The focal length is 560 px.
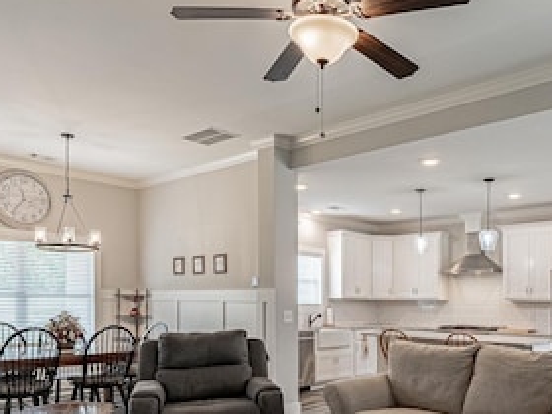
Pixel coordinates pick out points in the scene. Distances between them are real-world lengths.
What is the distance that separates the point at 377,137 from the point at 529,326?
4.49 metres

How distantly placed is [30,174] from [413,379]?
5.23 metres

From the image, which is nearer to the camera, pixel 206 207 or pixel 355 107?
pixel 355 107

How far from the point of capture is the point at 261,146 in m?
5.80

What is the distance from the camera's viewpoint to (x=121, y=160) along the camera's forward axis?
6.85 m

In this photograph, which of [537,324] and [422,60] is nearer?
[422,60]

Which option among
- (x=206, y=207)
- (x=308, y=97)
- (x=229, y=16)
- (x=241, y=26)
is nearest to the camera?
(x=229, y=16)

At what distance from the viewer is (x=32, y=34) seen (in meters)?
3.74

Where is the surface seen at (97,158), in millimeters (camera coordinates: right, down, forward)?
(-2016, -507, 6788)

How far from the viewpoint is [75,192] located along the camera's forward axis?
7416 mm

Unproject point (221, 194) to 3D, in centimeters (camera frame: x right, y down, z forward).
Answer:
(-60, -11, 664)

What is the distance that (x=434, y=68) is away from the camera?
391 centimetres

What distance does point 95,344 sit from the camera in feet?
21.8

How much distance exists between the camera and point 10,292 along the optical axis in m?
6.73

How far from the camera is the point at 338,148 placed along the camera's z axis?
17.4 feet

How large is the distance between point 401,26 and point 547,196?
15.2 feet

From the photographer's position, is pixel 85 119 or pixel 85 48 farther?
pixel 85 119

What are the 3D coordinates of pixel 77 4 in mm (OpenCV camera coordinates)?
(-1061, -1075, 3354)

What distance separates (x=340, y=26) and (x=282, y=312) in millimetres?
3565

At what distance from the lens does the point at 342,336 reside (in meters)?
7.93

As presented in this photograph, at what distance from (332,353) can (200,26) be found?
5437 millimetres

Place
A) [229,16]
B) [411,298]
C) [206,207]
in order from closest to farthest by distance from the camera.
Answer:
[229,16] < [206,207] < [411,298]

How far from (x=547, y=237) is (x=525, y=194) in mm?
860
